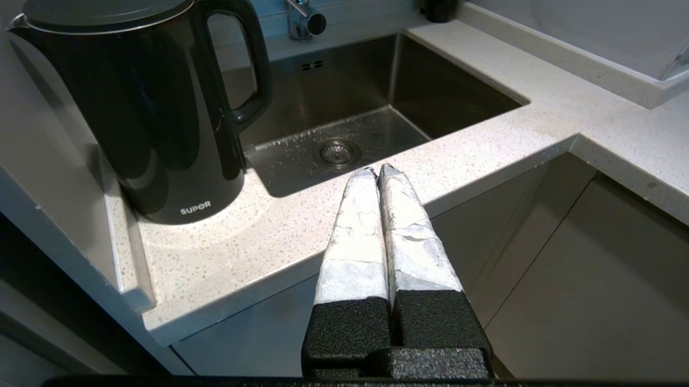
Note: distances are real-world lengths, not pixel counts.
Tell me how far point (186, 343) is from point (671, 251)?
0.690 m

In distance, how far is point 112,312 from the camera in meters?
0.312

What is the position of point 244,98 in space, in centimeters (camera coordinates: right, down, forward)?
(-21.5, -20.5, 75.8)

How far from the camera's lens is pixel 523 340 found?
0.912 meters

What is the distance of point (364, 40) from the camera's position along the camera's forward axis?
83.4cm

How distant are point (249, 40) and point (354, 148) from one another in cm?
52.0

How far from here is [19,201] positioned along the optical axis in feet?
0.738

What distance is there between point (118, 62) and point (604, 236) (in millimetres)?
745

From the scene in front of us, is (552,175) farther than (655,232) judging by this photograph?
Yes

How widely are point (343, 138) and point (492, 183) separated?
18.18 inches

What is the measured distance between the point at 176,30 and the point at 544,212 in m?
0.700

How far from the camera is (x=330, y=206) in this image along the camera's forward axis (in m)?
0.443

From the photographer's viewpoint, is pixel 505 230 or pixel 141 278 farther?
pixel 505 230

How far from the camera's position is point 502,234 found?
786 millimetres

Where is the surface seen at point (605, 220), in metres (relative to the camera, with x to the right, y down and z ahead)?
(0.452, 0.047, 0.597)

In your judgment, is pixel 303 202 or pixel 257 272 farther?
pixel 303 202

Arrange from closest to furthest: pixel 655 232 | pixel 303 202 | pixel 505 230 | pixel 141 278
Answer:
pixel 141 278
pixel 303 202
pixel 655 232
pixel 505 230

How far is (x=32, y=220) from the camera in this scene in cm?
23.6

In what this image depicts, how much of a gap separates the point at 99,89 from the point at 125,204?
0.491ft

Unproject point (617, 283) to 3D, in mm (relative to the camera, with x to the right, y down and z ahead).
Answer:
(496, 165, 626)

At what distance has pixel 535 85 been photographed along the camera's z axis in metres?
0.680

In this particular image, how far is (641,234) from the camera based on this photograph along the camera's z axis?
555mm

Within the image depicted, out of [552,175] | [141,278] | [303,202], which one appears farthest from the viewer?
[552,175]
